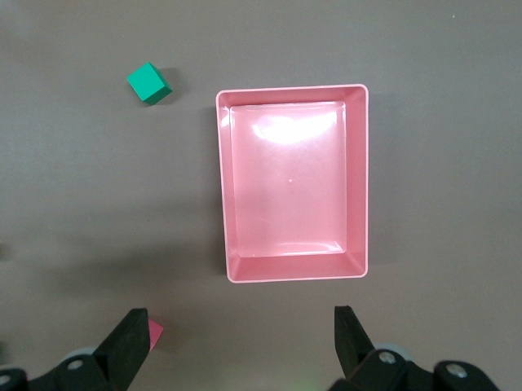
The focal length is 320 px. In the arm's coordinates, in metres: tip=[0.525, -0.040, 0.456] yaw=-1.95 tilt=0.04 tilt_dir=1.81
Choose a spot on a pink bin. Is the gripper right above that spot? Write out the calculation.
Pink bin: pixel (359, 176)
Spot straight below the gripper: (262, 194)
Gap right in the image ≈ 0.173 m
Gap up in the image ≈ 0.040 m
Image right, in the arm's axes = (cos(yaw), sin(yaw)) = (cos(-1.95), sin(-1.95)) = (-0.370, -0.929)
Image up, in the arm's axes = (-sin(yaw), cos(yaw)) = (0.929, -0.370)
Move = gap right × image right + gap up × image up = 0.173 × (-0.370, -0.929) + 0.040 × (0.929, -0.370) = (-0.027, -0.176) m
New position = tip + move = (0.525, -0.040) + (-0.027, -0.176) = (0.498, -0.216) m
Length of the move = √((-0.027)² + (-0.176)²) = 0.178 m
Lined up (within 0.02 m)? 0.178 ≥ 0.02, so no
